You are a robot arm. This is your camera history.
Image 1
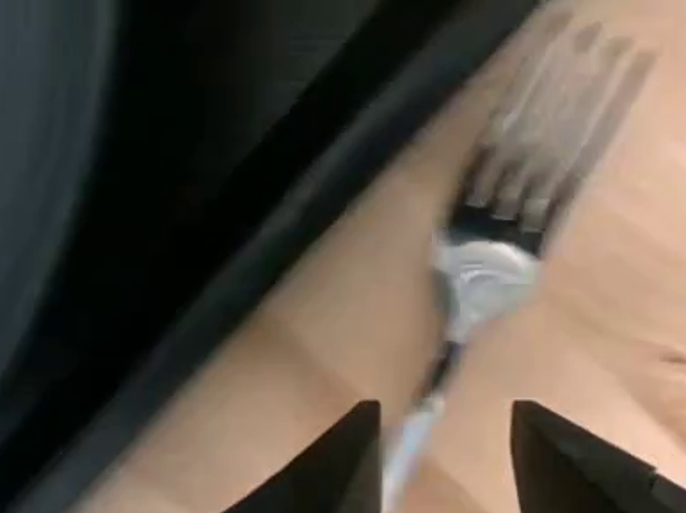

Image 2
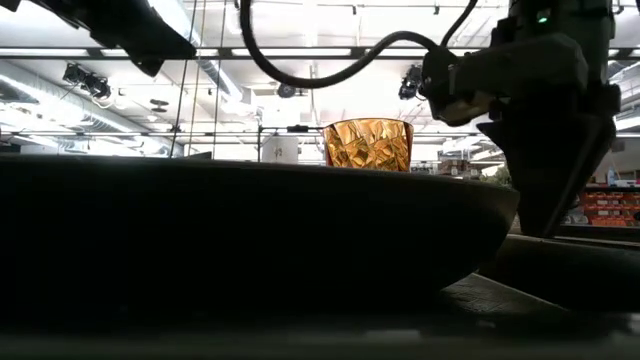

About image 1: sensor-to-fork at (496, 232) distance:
10.8 centimetres
